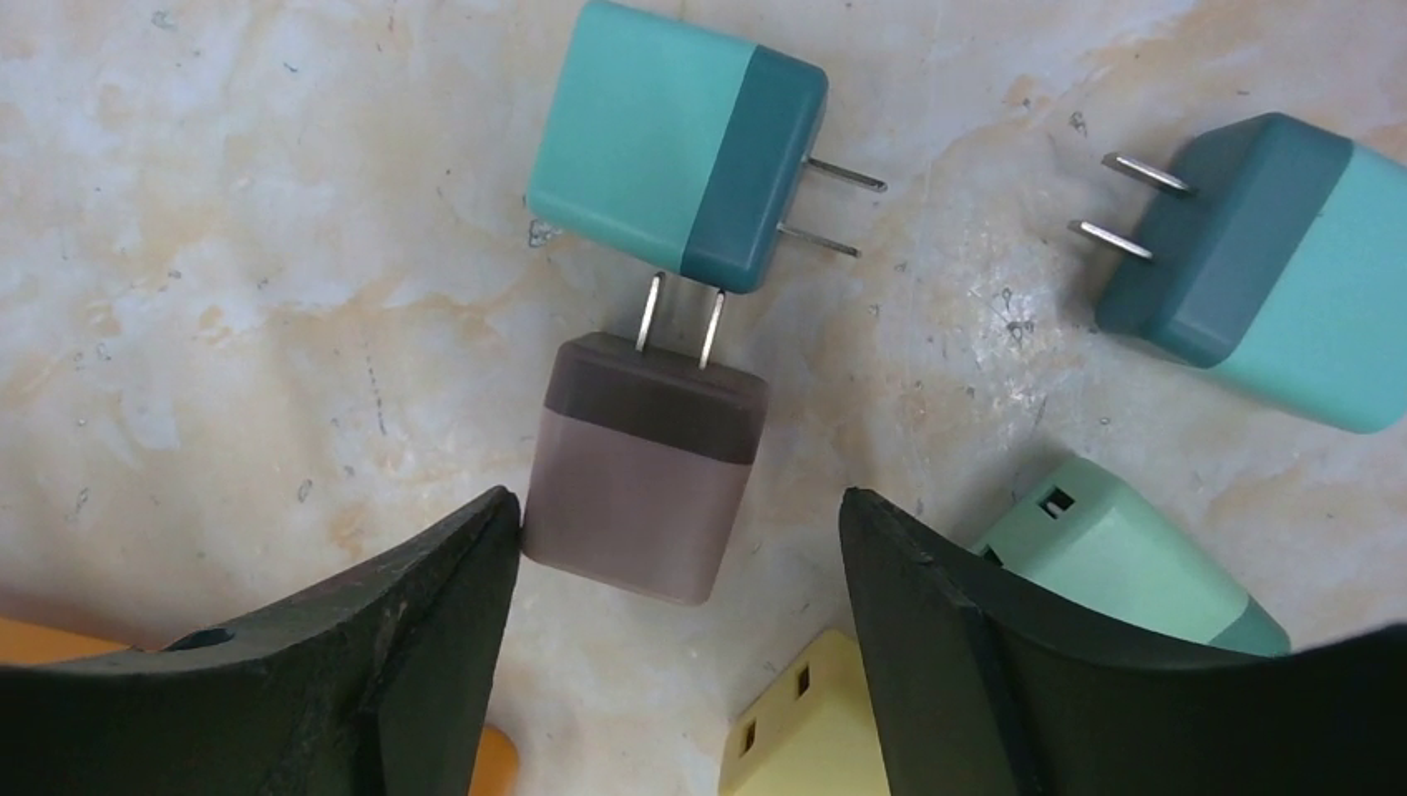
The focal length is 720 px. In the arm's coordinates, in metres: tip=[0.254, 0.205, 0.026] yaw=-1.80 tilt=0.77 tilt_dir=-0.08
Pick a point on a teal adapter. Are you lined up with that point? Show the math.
Teal adapter: pixel (1258, 286)
Spot straight below the gripper: (684, 501)
Error right in the picture ≈ 0.097 m
Error up in the picture ≈ 0.044 m
Picture right, in the arm's axes = (cos(yaw), sin(yaw)) = (cos(-1.80), sin(-1.80)) = (-0.227, -0.974)
Picture up, in the arm's axes = (-sin(yaw), cos(yaw)) = (0.974, -0.227)
Move = error right × picture right + error up × picture up = 0.097 × (-0.227, -0.974) + 0.044 × (0.974, -0.227) = (0.021, -0.104) m
Target = tip + move = (0.254, 0.205) + (0.021, -0.104) = (0.275, 0.101) m
Distance to move = √(0.021² + (-0.104)²) = 0.106 m
Lined up (within 0.02 m)? 0.106 ≥ 0.02, so no
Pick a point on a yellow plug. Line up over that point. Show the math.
Yellow plug: pixel (803, 738)
Spot straight below the gripper: (684, 501)
Error right in the picture ≈ 0.026 m
Error up in the picture ≈ -0.043 m
Picture right, in the arm's axes = (cos(yaw), sin(yaw)) = (cos(-1.80), sin(-1.80)) = (-0.227, -0.974)
Picture up, in the arm's axes = (-sin(yaw), cos(yaw)) = (0.974, -0.227)
Move = error right × picture right + error up × picture up = 0.026 × (-0.227, -0.974) + (-0.043) × (0.974, -0.227) = (-0.048, -0.016) m
Target = tip + move = (0.254, 0.205) + (-0.048, -0.016) = (0.206, 0.189) m
Distance to move = √((-0.048)² + (-0.016)²) = 0.051 m
Lined up before the move (within 0.02 m)? 0.051 ≥ 0.02, so no
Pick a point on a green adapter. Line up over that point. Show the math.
Green adapter: pixel (1087, 539)
Spot straight below the gripper: (684, 501)
Error right in the picture ≈ 0.075 m
Error up in the picture ≈ -0.001 m
Picture right, in the arm's axes = (cos(yaw), sin(yaw)) = (cos(-1.80), sin(-1.80)) = (-0.227, -0.974)
Picture up, in the arm's axes = (-sin(yaw), cos(yaw)) = (0.974, -0.227)
Move = error right × picture right + error up × picture up = 0.075 × (-0.227, -0.974) + (-0.001) × (0.974, -0.227) = (-0.018, -0.073) m
Target = tip + move = (0.254, 0.205) + (-0.018, -0.073) = (0.236, 0.132) m
Distance to move = √((-0.018)² + (-0.073)²) = 0.075 m
Lined up before the move (within 0.02 m)? 0.075 ≥ 0.02, so no
